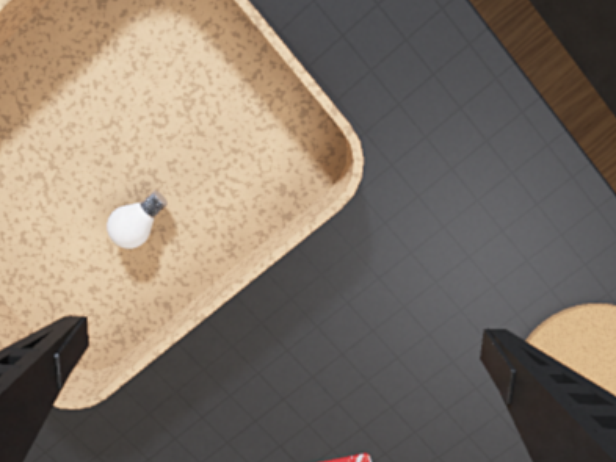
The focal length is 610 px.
The segment joining the tray at pixel 93,138 and the bulb at pixel 135,221 has a length of 57 millimetres.
The real-world distance between the coaster at pixel 608,350 and pixel 271,99 is approximately 262 millimetres.
A string stretched from pixel 54,158 to pixel 518,310 would measure 299 millimetres.
The distance from pixel 394,287 to pixel 256,133 is 128 millimetres.
The bulb at pixel 135,221 lies at roughly 344 millimetres from the camera.
In camera coordinates, the coaster at pixel 608,350 has a depth of 397 millimetres.
